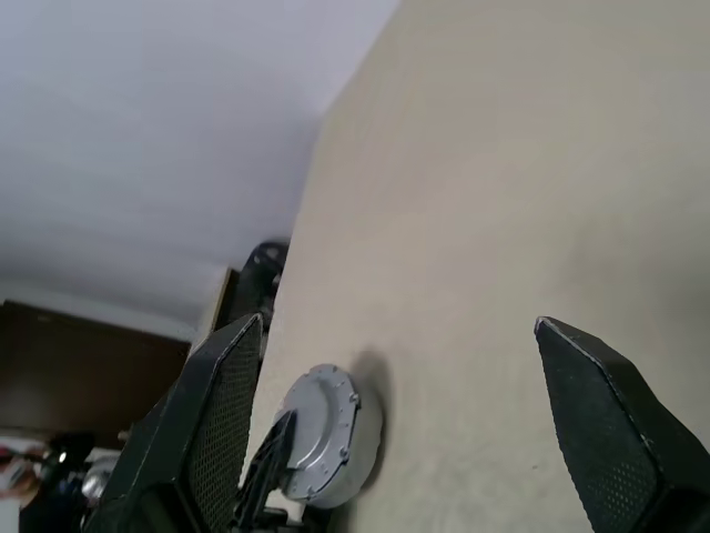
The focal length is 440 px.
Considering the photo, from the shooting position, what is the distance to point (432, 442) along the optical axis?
0.775 feet

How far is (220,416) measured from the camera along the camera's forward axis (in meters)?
0.07

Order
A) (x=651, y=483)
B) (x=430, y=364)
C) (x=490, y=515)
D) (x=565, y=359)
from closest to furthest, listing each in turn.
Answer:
(x=651, y=483), (x=565, y=359), (x=490, y=515), (x=430, y=364)

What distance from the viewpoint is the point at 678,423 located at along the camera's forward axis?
0.221ft

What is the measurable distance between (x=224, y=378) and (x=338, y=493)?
233 mm

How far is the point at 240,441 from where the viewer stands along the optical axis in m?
0.08

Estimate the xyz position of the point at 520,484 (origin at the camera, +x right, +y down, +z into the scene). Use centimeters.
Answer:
(6.9, 8.9, 17.6)

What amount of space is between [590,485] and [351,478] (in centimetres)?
21.8

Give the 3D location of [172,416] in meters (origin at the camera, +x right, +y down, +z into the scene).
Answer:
(-0.028, 0.023, 0.067)

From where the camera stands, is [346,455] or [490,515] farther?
[346,455]

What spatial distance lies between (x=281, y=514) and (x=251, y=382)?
0.24 m

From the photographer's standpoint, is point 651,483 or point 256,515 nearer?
point 651,483

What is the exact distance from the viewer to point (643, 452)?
64mm

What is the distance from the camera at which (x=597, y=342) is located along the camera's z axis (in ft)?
0.28

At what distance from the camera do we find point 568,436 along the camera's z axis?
0.282ft

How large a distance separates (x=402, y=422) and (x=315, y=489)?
6.8 centimetres

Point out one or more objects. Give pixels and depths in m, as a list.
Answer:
- housing [331,432]: 0.278 m

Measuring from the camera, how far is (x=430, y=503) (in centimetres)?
22.3
